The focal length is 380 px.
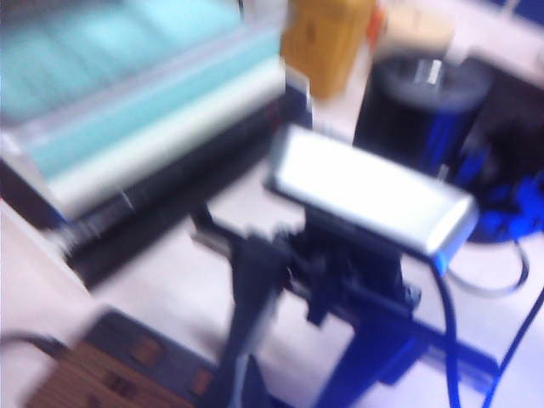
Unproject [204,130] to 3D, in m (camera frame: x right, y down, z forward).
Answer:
(-0.066, -0.066, 0.341)

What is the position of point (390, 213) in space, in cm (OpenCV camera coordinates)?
(3.6, 0.3, 12.6)

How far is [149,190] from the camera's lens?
0.297 metres

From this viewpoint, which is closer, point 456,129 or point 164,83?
point 456,129

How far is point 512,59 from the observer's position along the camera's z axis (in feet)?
2.078

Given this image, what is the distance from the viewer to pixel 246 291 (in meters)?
0.188

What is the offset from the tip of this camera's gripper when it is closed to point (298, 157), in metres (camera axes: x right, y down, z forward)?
(0.016, -0.054, 0.038)

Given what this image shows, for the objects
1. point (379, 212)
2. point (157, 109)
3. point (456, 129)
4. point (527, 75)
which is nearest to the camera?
point (379, 212)

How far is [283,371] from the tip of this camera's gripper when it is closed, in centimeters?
19.6

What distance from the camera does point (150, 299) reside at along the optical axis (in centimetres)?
29.0

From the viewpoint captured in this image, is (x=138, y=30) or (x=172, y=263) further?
(x=138, y=30)

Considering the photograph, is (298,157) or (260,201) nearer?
(298,157)

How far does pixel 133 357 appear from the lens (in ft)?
0.773

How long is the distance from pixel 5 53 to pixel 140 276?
20.1cm

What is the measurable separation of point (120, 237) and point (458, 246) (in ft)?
0.780

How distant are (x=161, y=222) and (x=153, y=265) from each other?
35 mm

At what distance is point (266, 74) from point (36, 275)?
264 mm

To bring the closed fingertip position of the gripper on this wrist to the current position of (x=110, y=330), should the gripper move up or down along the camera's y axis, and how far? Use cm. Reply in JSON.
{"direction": "down", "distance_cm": 4.1}

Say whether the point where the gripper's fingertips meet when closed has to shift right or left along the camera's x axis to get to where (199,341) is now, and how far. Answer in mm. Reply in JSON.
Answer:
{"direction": "left", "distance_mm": 48}

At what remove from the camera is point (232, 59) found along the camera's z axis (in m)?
0.344

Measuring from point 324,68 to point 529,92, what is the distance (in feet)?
1.109

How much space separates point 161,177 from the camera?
30.7cm

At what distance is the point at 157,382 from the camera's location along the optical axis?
0.750 feet

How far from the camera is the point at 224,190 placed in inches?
14.29

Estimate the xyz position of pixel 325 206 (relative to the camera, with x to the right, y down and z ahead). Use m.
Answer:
(0.016, 0.000, 0.132)

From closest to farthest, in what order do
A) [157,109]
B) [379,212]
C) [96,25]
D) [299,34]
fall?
[379,212], [157,109], [96,25], [299,34]

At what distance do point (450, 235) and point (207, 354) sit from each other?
0.206 meters
